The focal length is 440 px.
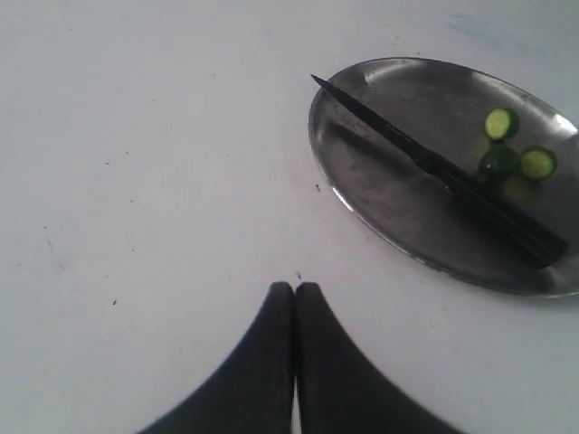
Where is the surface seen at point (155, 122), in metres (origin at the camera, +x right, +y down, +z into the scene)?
(-0.097, -0.054, 0.327)

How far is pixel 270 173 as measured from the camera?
1.023 feet

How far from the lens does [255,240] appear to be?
26.8cm

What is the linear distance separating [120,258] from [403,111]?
26.9 cm

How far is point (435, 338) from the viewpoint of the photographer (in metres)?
0.244

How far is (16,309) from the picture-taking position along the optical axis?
0.699 feet

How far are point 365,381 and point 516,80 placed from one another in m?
0.500

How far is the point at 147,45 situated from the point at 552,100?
0.406m

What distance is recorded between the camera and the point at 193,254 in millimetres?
253

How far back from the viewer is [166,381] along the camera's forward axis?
0.203 metres

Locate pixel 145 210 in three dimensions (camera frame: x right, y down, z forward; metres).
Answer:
(-0.086, 0.008, 0.269)

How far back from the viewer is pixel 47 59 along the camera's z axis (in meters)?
0.359

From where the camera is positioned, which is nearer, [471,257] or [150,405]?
[150,405]

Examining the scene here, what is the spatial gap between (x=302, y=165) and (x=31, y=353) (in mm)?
198

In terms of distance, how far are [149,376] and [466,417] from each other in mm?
151

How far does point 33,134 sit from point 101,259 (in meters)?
0.116

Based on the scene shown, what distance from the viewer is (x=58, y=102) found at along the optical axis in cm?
32.3

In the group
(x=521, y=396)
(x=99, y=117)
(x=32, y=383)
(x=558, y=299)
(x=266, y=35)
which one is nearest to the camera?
(x=32, y=383)

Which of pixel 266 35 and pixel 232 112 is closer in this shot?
pixel 232 112

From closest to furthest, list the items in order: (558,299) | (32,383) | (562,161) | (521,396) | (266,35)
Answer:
(32,383), (521,396), (558,299), (562,161), (266,35)

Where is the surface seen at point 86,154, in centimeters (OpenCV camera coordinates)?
(-13.2, -2.8, 29.3)

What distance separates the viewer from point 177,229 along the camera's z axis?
0.864ft

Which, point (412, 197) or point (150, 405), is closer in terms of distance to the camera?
point (150, 405)
